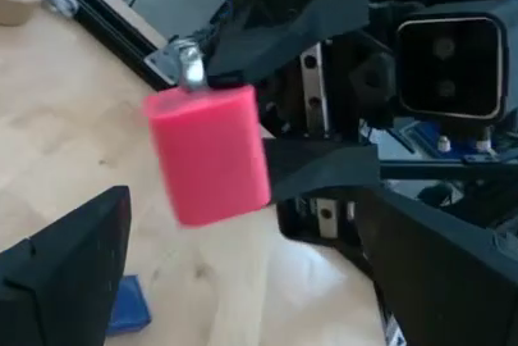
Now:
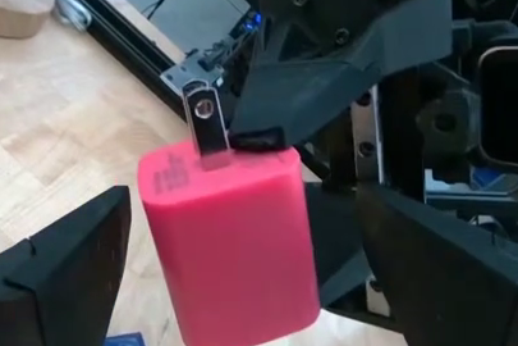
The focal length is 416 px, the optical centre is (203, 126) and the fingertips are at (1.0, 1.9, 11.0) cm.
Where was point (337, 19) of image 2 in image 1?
[286, 0]
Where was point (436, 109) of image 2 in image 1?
[365, 69]
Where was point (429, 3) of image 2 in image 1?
out of view
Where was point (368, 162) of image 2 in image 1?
[316, 113]
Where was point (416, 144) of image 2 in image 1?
[351, 98]
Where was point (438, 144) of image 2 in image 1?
[366, 96]
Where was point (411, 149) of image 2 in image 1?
[347, 102]
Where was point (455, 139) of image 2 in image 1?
[379, 91]
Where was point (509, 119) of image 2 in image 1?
[417, 78]
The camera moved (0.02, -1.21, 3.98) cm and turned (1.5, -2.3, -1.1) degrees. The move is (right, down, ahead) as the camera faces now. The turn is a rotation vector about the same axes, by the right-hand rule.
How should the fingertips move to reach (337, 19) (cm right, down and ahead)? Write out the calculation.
In image 1: (286, 0)
Lens distortion: small
With the camera's turn undone = (286, 0) rotated by (-1.5, 2.3, 1.1) degrees = (305, 13)
Disparity in x = 305 - 337 = -32 px
Pixels from centre = 305 - 203 = 102 px
Depth = (focal length * move right - pixels from centre * move ahead) / disparity = (416 * 0.02 - 102 * 3.98) / (-32) = (8.32 - 405.96) / (-32) = -397.64 / (-32) = 12.4 cm
Right of the camera = (x - centre x) * depth / focal length = (337 - 203) * 12.4 / 416 = 4.0 cm
Down from the camera = (y - centre y) * depth / focal length = (19 - 126) * 12.4 / 416 = -3.2 cm
From the fingertips = (right, down, depth) - fingertips = (4.0, -3.2, 12.4) - (1.0, 1.9, 11.0) = (3.0, -5.1, 1.4) cm
Would the fingertips close on that exact spot? no
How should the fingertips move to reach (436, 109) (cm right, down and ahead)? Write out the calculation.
In image 1: (365, 69)
Lens distortion: small
With the camera's turn undone = (365, 69) rotated by (-1.5, 2.3, 1.1) degrees = (385, 83)
Disparity in x = 385 - 436 = -51 px
Pixels from centre = 385 - 203 = 182 px
Depth = (focal length * move right - pixels from centre * move ahead) / disparity = (416 * 0.02 - 182 * 3.98) / (-51) = (8.32 - 724.36) / (-51) = -716.04 / (-51) = 14.0 cm
Right of the camera = (x - centre x) * depth / focal length = (436 - 203) * 14.0 / 416 = 7.8 cm
Down from the camera = (y - centre y) * depth / focal length = (109 - 126) * 14.0 / 416 = -0.6 cm
From the fingertips = (right, down, depth) - fingertips = (7.8, -0.6, 14.0) - (1.0, 1.9, 11.0) = (6.8, -2.5, 3.0) cm
Would the fingertips close on that exact spot? no
